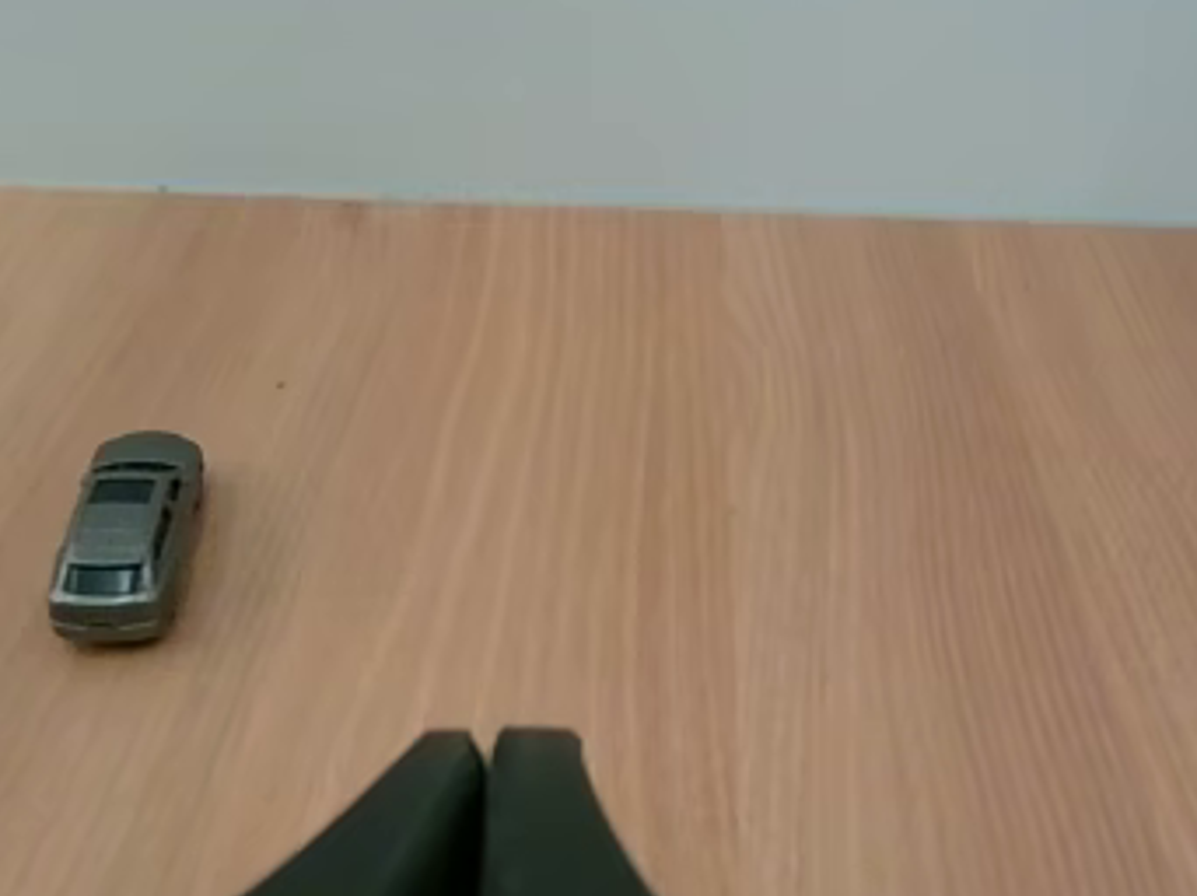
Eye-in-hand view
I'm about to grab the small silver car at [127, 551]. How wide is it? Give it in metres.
About 0.026 metres
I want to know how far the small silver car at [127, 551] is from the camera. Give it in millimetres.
About 297 millimetres
